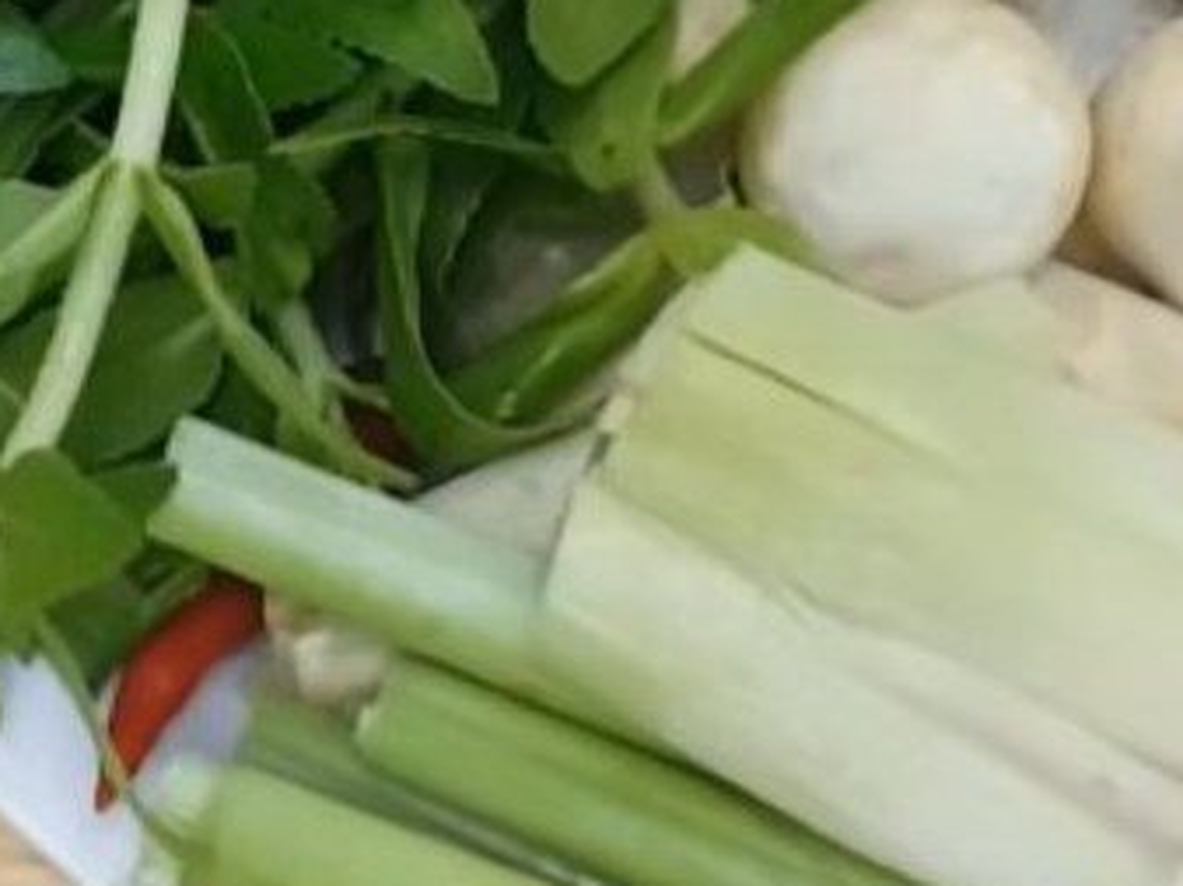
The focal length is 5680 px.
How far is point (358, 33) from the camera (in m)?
0.441
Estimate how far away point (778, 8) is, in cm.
45.8
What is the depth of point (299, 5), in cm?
44.4
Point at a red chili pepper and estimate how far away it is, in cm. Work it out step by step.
Pixel: (176, 670)
Opposite edges: (92, 803), (239, 586)
Apparent span = √((239 − 92)² + (803 − 586)²) = 262 px
Actual span ≈ 2.1 cm
Depth = focal length × actual span ÷ apparent span = 5680 × 2.1 ÷ 262 = 45.5 cm
